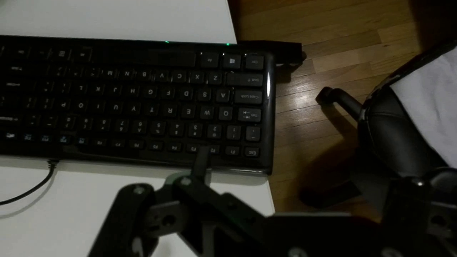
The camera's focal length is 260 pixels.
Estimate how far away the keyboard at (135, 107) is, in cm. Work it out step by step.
Real size ≈ 13.6 cm
Endpoints: (133, 163), (138, 41)
Size in pixels = √((138 - 133)² + (163 - 41)²) = 122 px
Distance from the camera = focal length · real size / size in pixels = 260 · 13.6 / 122 = 29.0 cm
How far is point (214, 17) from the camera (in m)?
0.306
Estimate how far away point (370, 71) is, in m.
1.034
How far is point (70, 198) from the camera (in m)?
0.279
